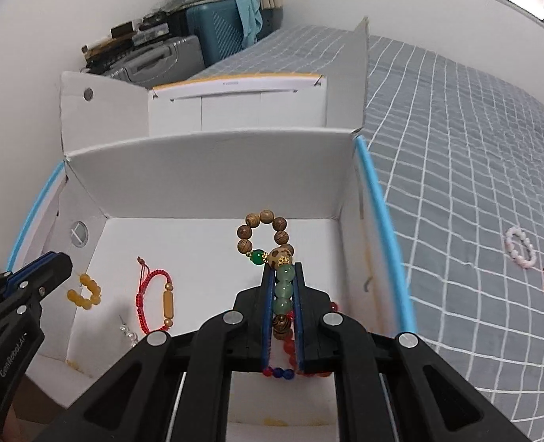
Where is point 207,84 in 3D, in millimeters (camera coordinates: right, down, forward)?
(-120, -246, 382)

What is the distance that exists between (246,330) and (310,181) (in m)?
0.180

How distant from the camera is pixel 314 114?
38.8 centimetres

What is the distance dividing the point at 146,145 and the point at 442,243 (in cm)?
34.3

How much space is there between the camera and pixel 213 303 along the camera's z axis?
226 millimetres

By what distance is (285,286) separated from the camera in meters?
0.104

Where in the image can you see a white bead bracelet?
(520, 248)

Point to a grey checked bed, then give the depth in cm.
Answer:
(456, 143), 37.7 cm

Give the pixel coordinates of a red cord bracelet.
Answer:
[154,297]

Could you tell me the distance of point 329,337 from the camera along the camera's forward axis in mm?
69

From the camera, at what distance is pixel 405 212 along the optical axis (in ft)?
0.897

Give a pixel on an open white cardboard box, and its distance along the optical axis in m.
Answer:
(208, 167), 0.225 m

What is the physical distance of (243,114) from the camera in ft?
1.301

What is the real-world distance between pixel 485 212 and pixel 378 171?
189 millimetres

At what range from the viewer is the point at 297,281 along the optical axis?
10.4 centimetres

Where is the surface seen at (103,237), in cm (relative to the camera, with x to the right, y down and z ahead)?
(-23.8, 2.5, 28.3)

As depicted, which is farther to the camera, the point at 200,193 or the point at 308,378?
the point at 200,193

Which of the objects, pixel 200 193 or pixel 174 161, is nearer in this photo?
pixel 174 161

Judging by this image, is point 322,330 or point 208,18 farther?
point 208,18

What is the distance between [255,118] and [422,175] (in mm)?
292

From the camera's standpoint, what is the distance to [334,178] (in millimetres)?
227
